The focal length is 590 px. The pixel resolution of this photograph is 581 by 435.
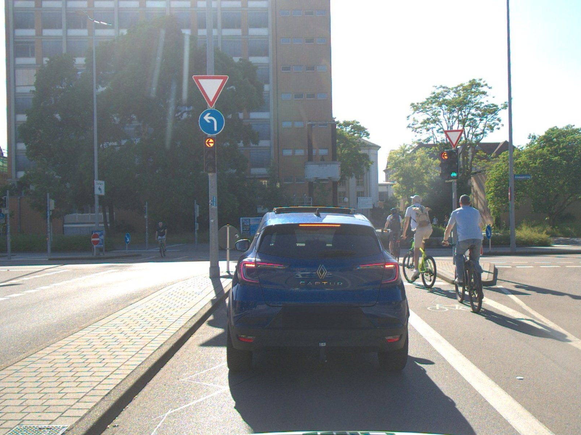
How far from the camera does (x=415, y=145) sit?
227 feet

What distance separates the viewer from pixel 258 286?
5366 mm

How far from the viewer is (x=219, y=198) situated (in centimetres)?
5317

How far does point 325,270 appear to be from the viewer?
17.0 ft

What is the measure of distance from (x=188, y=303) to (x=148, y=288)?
3608 mm

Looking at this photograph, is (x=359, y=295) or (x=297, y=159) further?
(x=297, y=159)

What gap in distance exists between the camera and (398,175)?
77.7m

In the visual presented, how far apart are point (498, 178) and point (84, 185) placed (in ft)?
115

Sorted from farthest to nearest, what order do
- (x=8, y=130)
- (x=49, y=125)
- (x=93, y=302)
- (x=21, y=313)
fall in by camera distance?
(x=8, y=130), (x=49, y=125), (x=93, y=302), (x=21, y=313)

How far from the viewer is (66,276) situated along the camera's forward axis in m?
17.7

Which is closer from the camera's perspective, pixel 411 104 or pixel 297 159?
pixel 411 104

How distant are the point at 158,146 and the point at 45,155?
35.8 ft

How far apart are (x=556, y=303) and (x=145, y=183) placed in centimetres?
4362

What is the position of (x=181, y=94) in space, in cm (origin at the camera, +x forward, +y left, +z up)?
(5277, 970, 1050)

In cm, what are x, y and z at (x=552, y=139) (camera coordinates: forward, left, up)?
(4394, -1999, 572)

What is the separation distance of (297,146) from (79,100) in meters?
34.9

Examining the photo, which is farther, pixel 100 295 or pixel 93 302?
pixel 100 295

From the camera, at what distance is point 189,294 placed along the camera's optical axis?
10.7 m

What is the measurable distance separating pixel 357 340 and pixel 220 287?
22.3 ft

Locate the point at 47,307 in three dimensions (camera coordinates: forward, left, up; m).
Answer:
(10.47, 4.25, -1.51)

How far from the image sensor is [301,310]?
5.45 m

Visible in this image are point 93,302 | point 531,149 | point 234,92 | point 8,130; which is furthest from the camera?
point 8,130

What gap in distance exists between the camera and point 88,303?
1077cm
